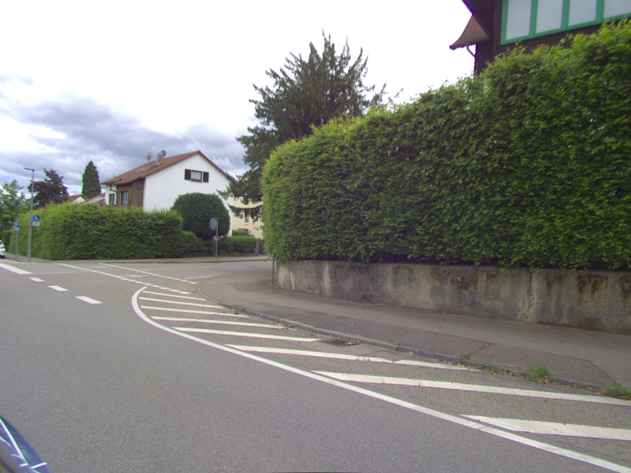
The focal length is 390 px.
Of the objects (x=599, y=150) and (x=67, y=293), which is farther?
(x=67, y=293)

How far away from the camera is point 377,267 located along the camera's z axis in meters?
9.60

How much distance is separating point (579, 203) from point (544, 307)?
76.4 inches

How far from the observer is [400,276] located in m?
9.20

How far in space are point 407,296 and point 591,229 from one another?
3860 millimetres

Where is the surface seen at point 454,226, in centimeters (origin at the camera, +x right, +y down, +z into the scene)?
(286, -19, 805)

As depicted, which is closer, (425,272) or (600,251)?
(600,251)

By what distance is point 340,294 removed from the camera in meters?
10.5

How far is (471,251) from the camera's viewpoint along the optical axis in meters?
7.90

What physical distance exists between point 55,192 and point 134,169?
29.9 m

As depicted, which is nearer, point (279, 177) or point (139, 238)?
point (279, 177)

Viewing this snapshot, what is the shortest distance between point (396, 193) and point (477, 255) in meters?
2.16

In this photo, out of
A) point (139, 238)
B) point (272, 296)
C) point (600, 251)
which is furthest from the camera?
point (139, 238)

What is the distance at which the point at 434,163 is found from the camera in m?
8.09

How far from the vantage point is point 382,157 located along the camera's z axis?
9.04 m

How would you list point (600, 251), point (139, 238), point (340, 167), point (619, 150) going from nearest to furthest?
point (619, 150) → point (600, 251) → point (340, 167) → point (139, 238)

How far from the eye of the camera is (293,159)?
463 inches

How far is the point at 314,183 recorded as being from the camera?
420 inches

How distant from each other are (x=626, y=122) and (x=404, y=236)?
4.30 meters

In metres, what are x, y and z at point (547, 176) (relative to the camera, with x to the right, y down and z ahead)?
(4.01, -1.00, 6.77)

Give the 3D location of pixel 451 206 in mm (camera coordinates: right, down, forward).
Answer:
(2788, -594, 8031)

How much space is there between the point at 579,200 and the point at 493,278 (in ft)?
6.66

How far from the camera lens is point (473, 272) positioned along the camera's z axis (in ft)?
26.4
